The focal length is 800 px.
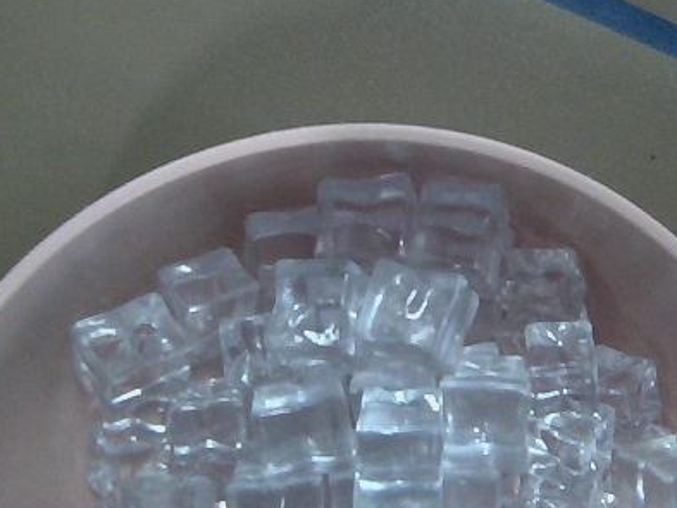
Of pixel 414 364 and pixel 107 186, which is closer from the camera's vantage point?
pixel 414 364

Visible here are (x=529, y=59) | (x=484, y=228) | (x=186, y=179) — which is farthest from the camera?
(x=529, y=59)

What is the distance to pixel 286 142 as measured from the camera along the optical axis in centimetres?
16.3

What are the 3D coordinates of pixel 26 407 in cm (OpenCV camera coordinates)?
(-7.8, 3.8, 21.1)

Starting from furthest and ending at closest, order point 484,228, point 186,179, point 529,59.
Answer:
point 529,59, point 484,228, point 186,179

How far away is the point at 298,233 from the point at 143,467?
0.259 feet

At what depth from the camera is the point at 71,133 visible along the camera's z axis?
0.867 ft

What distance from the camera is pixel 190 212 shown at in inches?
7.63

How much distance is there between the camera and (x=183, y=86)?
26.0 centimetres

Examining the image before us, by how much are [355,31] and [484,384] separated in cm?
12.2

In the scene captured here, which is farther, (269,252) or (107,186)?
(107,186)

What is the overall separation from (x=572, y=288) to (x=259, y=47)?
12.6cm

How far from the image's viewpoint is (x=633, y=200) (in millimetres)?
258

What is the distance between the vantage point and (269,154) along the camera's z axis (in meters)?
0.168

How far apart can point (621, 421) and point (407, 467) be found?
2.35 inches

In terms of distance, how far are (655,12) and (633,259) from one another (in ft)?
0.365

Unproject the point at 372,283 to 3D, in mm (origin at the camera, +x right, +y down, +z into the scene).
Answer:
(9, 7, 202)

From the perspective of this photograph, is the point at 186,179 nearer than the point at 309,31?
Yes

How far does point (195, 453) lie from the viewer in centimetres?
22.5

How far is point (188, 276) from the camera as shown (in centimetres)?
22.5

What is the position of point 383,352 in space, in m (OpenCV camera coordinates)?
(0.011, 0.025, 0.203)

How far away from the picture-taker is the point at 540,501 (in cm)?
21.6

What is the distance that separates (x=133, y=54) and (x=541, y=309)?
5.99 inches
